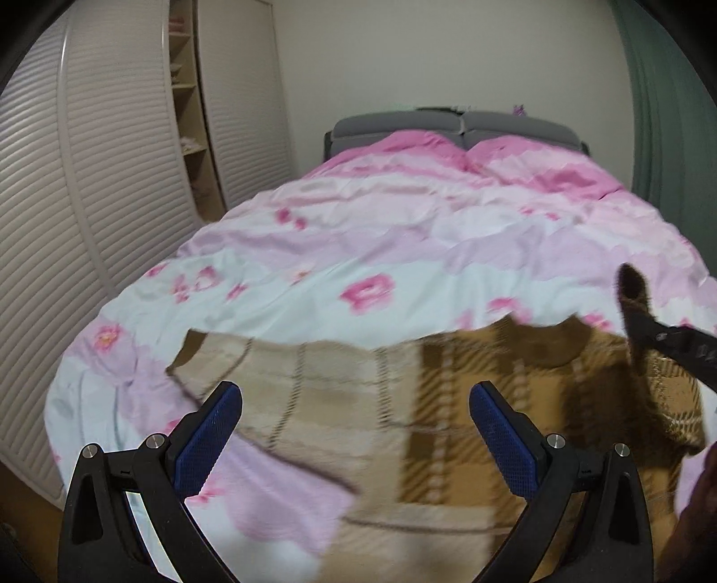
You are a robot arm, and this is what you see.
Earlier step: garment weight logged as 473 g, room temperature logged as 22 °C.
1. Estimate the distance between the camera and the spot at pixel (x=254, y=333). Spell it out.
thirty-seven centimetres
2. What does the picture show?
A brown and beige plaid sweater lies on a bed with pink and white floral bedding, with gripper jaws in the foreground and another gripper holding the sweater at the right.
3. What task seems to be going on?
A sweater seems to be getting folded or arranged on a bed.
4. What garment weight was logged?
The logged garment weight was 473 g.
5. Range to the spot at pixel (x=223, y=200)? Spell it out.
one hundred forty-eight centimetres
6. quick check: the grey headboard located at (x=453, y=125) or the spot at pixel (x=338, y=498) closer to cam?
the spot at pixel (x=338, y=498)
